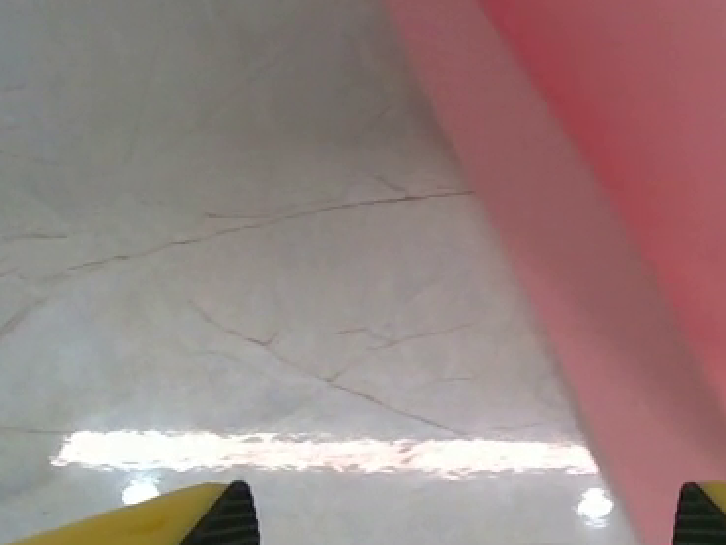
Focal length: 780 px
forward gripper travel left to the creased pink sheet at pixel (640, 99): 79 mm
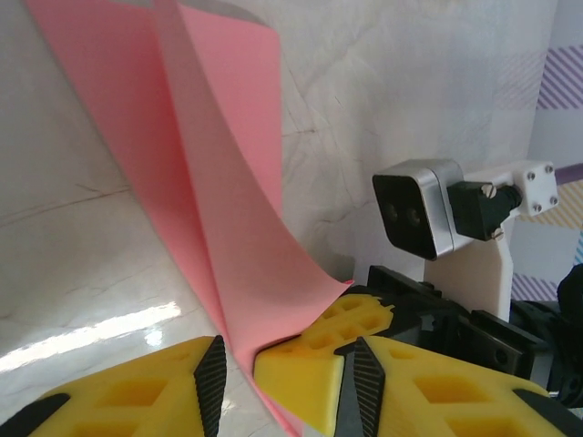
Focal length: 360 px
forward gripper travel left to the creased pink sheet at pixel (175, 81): 53 mm
